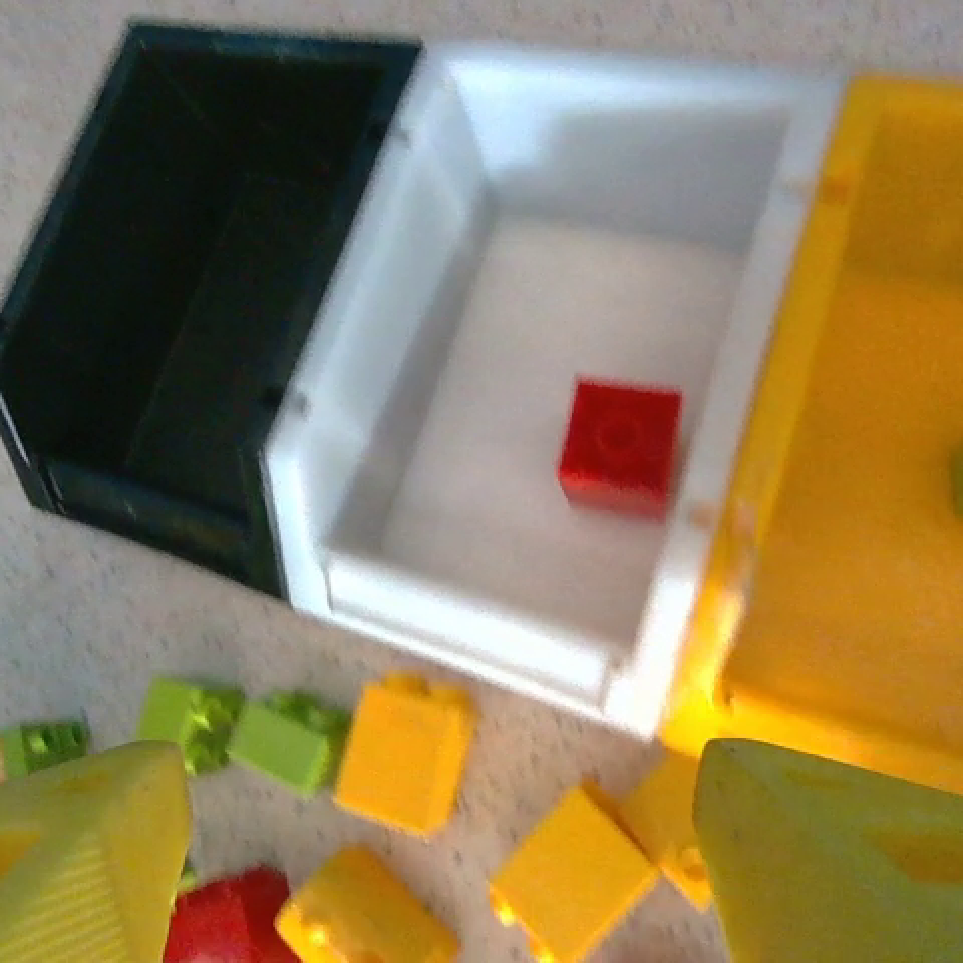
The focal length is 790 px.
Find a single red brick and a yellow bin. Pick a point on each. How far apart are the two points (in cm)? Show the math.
Single red brick: pixel (622, 440), depth ≈ 23.1 cm
Yellow bin: pixel (909, 562), depth ≈ 23.7 cm
Offset across the image ≈ 9.7 cm
Depth offset = 23.7 - 23.1 = 0.6 cm
Straight-line distance = √(offset across the image² + depth offset²) = √(9.7² + 0.6²) = 9.7 cm
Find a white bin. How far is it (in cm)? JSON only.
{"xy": [368, 362], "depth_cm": 24.4}
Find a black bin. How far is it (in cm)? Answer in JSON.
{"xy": [187, 259], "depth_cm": 33.1}
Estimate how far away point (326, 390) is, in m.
0.226
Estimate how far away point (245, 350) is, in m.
0.326
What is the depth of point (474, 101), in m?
0.249
